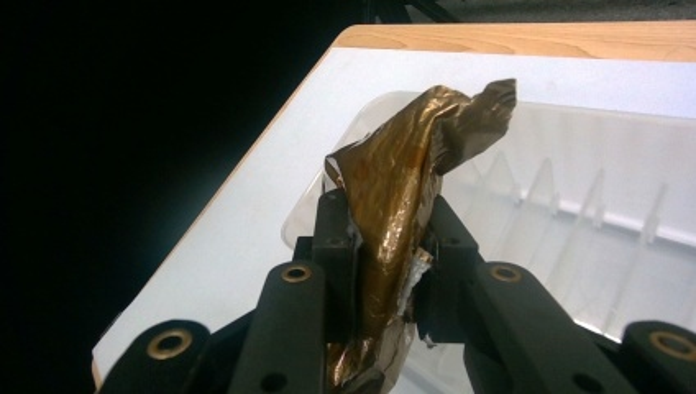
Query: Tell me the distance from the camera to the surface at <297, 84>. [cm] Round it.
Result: 53 cm.
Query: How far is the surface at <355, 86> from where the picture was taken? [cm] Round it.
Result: 43 cm.
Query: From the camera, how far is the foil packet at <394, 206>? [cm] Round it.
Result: 8 cm.
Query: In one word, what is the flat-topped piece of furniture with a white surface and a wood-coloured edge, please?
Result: Table
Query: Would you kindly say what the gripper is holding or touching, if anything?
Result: It is holding a crumpled, shiny gold-brown wrapper.
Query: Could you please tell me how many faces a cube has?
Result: Six faces
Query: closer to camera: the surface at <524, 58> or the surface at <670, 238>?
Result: The surface at <670, 238>.
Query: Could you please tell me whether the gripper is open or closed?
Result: The gripper is partly closed, with its fingers pressed against an object between them.
